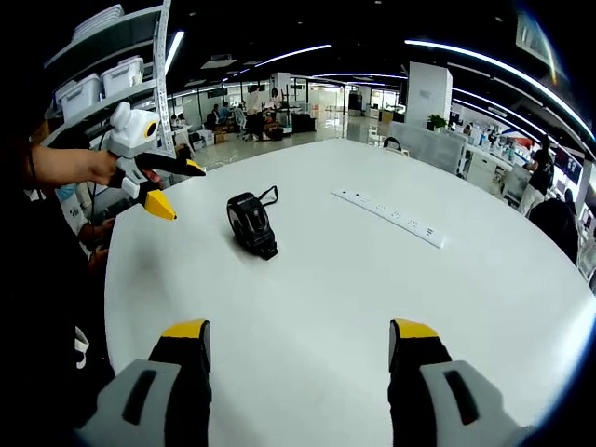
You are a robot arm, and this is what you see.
(1) How far from the camera would you say the point at x=223, y=88 is?
Solution: 471 centimeters.
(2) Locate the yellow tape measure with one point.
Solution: Not in this picture.
(3) What's the range from the camera to the point at x=227, y=207?
Solution: 32 centimeters.
(4) Can the camera see the tape measure right now?
Solution: Yes.
